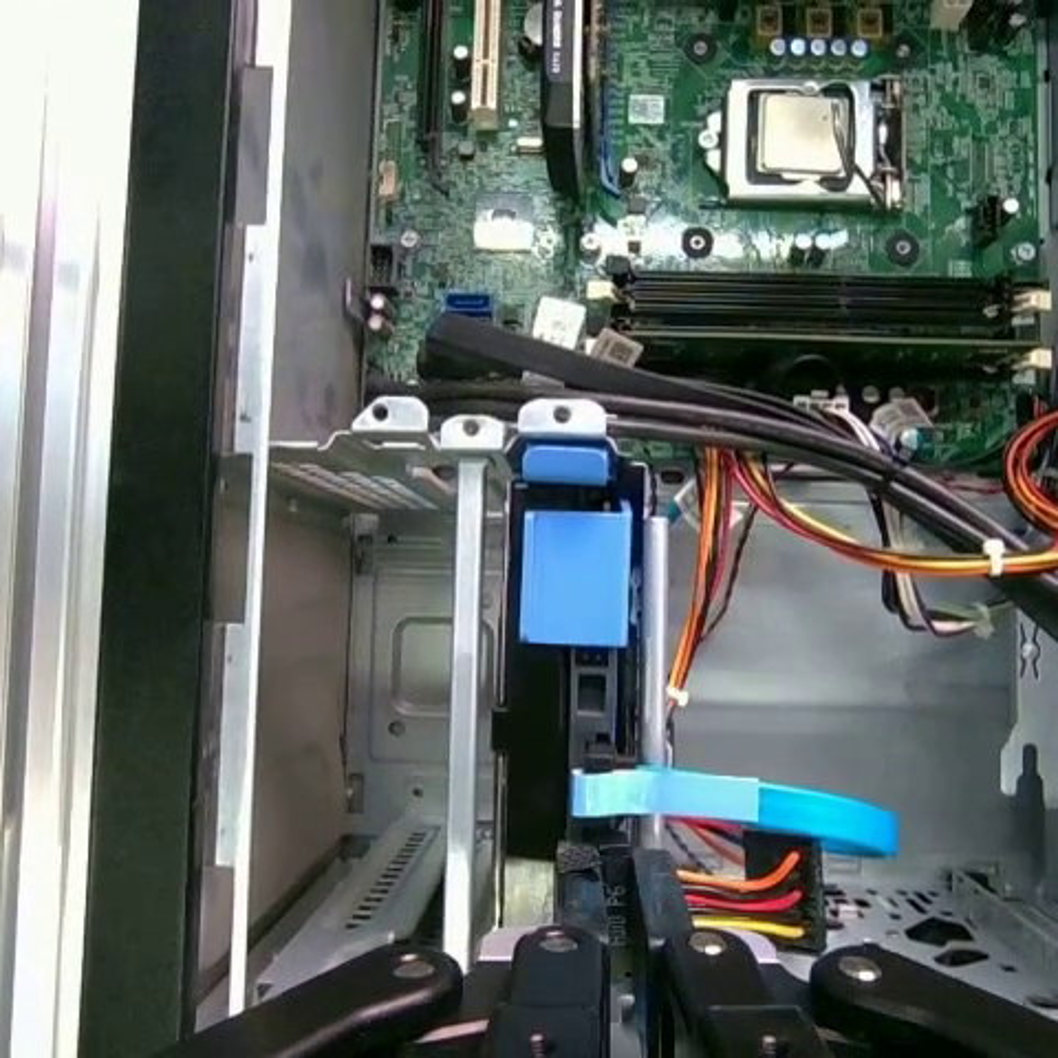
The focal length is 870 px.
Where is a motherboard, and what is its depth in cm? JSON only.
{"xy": [776, 197], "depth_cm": 31.4}
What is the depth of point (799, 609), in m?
0.325
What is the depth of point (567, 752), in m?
0.173
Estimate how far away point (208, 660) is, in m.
0.157
